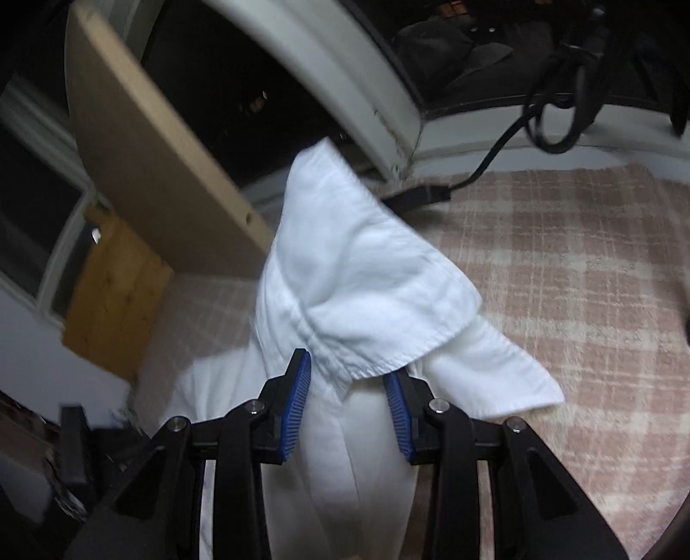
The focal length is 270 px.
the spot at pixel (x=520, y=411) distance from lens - 8.7 centimeters
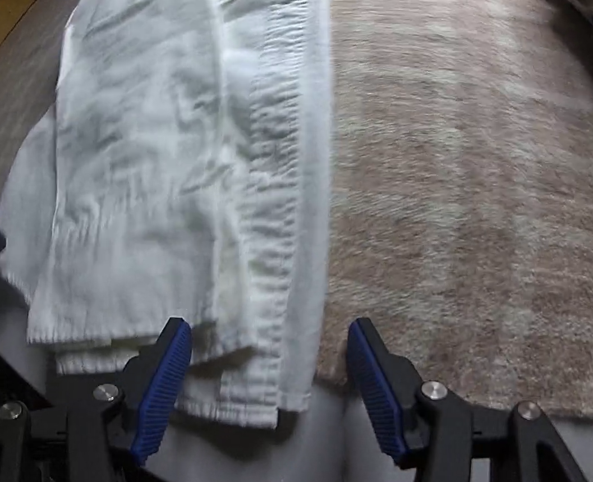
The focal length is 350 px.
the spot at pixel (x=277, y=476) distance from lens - 12.4 centimeters
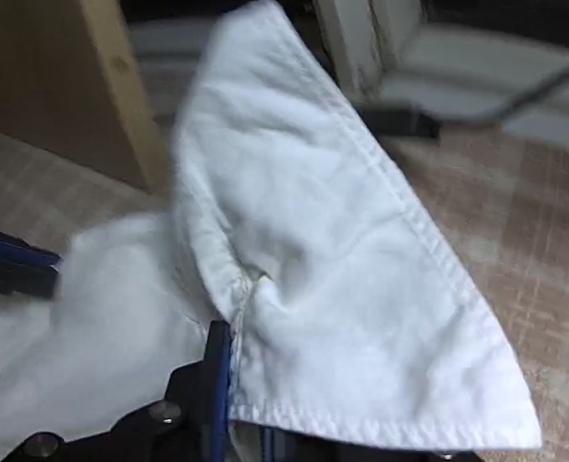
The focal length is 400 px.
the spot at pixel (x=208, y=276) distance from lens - 12.4 centimeters
